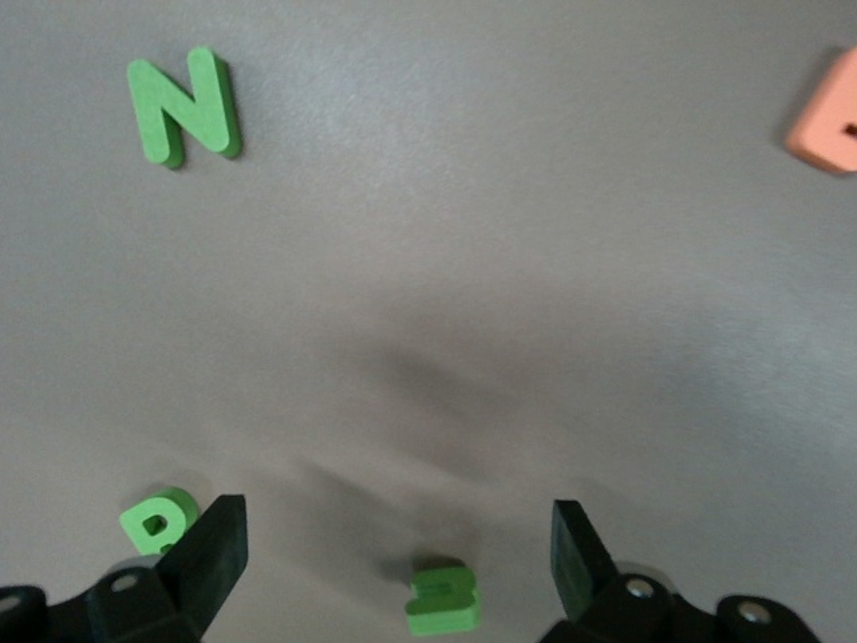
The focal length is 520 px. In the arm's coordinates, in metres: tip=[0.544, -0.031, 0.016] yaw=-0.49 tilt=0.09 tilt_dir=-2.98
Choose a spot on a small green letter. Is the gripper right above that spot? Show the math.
Small green letter: pixel (442, 599)
Going straight down, the gripper lands at: (408, 490)
Gap right in the image ≈ 0.012 m
Gap up in the image ≈ -0.032 m
Image right, in the arm's axes = (cos(yaw), sin(yaw)) = (cos(-0.49), sin(-0.49)) = (0.882, -0.471)
Image up, in the arm's axes = (-sin(yaw), cos(yaw)) = (0.471, 0.882)
Move = gap right * image right + gap up * image up = 0.012 * (0.882, -0.471) + (-0.032) * (0.471, 0.882) = (-0.004, -0.034) m
Target = tip + move = (0.544, -0.031) + (-0.004, -0.034) = (0.540, -0.065) m
Distance to move = sqrt((-0.004)^2 + (-0.034)^2) = 0.034 m
Lined up (within 0.02 m)? 0.034 >= 0.02, so no
